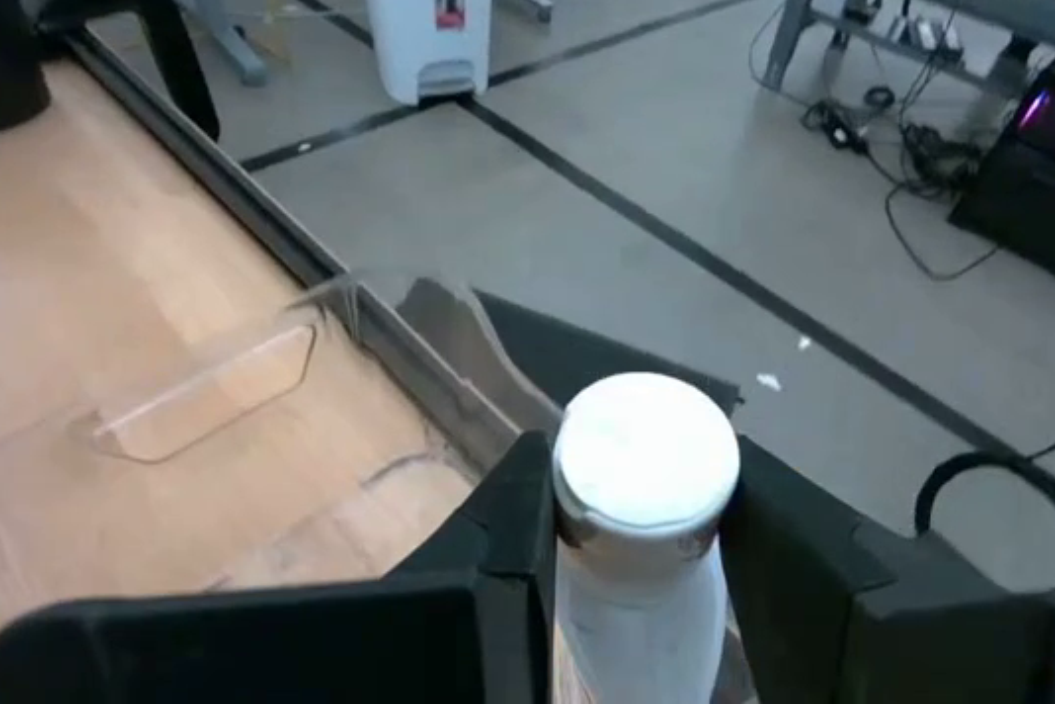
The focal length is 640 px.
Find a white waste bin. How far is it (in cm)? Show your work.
Pixel: (431, 24)
Edge pixels: (376, 48), (488, 48)
Span in pixels = 488 - 376 = 112 px
True span ≈ 35.3 cm
Depth = focal length · true span / span in pixels = 640 · 35.3 / 112 = 201.7 cm
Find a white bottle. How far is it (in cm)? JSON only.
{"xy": [647, 457], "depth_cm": 8.7}
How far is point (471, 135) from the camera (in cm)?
202.6
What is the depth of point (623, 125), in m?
2.155
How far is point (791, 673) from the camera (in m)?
0.071
